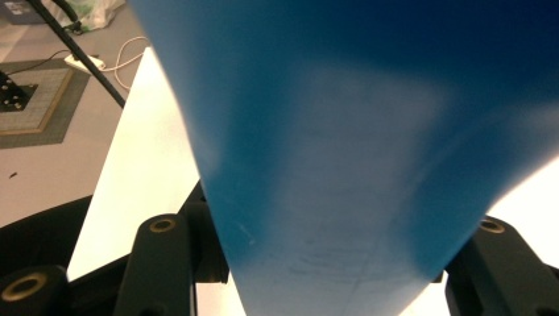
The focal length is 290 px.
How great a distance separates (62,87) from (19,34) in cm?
79.0

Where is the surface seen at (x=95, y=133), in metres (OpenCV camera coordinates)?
(-0.857, -0.112, 1.331)

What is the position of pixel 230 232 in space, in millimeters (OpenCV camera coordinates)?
(-11, 17, 66)

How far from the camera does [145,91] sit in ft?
1.303

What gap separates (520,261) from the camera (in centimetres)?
6.2

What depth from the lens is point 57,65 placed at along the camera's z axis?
1.644 m

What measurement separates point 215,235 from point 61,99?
1.816 m

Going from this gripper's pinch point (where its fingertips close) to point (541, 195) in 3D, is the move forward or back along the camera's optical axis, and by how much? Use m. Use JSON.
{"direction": "forward", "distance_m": 0.165}

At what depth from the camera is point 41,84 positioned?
1538 millimetres

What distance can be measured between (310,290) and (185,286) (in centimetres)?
3.4

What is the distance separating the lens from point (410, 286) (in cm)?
7.6

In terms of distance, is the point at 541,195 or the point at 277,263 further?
the point at 541,195

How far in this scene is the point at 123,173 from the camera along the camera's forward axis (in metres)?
0.318

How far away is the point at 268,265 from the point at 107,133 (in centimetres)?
149.9

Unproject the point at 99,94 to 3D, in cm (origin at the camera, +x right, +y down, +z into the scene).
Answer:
(-94.5, -33.5, 149.9)

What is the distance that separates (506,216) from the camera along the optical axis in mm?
267

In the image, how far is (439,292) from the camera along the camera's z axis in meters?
0.231

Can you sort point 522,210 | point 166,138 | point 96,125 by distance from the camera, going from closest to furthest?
point 522,210 < point 166,138 < point 96,125

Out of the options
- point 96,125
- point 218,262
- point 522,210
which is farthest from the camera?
point 96,125

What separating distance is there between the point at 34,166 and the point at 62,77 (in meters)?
0.615

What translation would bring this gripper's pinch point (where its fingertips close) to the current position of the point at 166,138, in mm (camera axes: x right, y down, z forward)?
(-143, -29, 229)

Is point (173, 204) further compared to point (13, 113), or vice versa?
point (13, 113)

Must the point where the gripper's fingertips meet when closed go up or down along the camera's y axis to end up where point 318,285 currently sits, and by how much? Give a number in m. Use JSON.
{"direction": "down", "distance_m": 0.025}

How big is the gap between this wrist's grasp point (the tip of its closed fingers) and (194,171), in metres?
0.221

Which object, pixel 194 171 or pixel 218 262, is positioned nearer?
pixel 218 262

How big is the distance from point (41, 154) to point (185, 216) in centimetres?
156.8

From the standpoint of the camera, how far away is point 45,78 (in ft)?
5.146
